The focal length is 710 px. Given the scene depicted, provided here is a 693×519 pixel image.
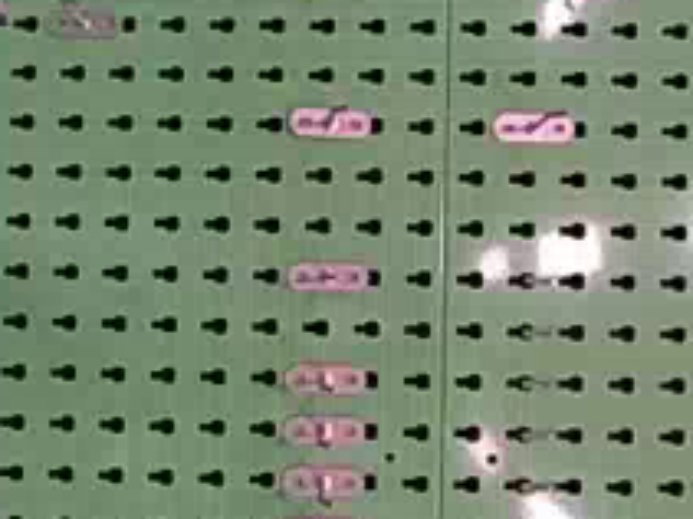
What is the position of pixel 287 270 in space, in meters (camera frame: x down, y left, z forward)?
(0.012, 0.058, 0.697)

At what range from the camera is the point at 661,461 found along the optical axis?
68.8 cm

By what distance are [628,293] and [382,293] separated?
0.790 feet

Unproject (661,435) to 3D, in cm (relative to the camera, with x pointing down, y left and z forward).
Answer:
(17.2, -30.9, 69.4)

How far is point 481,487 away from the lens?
0.69 m

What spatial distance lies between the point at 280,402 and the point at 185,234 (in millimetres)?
190

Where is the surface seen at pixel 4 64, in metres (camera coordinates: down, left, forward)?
(-0.197, 0.344, 0.708)

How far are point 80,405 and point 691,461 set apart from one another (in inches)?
23.65

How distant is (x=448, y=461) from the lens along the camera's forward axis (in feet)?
2.26

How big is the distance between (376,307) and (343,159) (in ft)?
0.49

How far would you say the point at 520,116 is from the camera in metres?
0.70

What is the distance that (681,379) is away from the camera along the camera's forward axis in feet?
2.27

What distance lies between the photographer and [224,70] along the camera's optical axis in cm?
71.6

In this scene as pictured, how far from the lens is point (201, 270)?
2.288 feet

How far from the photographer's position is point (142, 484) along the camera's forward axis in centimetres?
68.9

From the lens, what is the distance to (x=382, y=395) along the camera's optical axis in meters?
0.69

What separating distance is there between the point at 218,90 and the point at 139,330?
25.0cm

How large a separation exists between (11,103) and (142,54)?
141 mm
